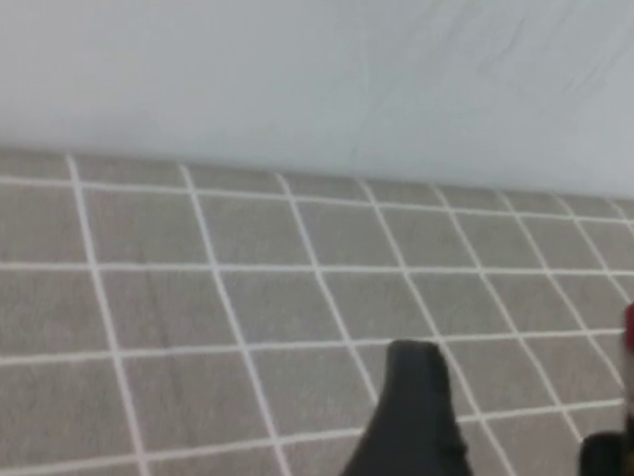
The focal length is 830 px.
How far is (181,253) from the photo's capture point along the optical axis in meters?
0.342

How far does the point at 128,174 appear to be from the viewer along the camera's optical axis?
36.2cm

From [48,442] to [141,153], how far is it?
14.7cm

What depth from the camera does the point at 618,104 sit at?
46.2cm

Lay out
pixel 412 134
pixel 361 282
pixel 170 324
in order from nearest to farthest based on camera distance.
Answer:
pixel 170 324 < pixel 361 282 < pixel 412 134

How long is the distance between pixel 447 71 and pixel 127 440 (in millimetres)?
227

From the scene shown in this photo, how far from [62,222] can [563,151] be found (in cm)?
28.5

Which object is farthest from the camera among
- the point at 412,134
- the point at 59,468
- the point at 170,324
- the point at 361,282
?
the point at 412,134

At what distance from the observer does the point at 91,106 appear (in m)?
0.342

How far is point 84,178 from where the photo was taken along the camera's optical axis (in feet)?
1.144

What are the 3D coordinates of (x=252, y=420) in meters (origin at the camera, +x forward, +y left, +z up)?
(0.299, 0.023, -0.065)

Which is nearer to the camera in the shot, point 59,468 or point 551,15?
point 59,468

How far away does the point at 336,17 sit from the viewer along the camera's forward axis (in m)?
0.350

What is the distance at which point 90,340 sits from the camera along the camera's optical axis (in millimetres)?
295

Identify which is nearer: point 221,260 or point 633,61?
point 221,260

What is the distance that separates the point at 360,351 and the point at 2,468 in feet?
0.481

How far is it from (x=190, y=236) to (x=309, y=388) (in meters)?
0.083

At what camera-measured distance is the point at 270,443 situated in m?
0.295

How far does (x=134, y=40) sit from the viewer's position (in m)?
0.325

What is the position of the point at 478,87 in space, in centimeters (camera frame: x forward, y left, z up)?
(41.2, -8.0, 7.5)

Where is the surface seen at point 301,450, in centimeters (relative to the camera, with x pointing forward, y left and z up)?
(29.8, 0.6, -7.6)

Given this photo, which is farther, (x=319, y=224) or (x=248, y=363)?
(x=319, y=224)

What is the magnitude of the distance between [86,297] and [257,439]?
8.1 cm
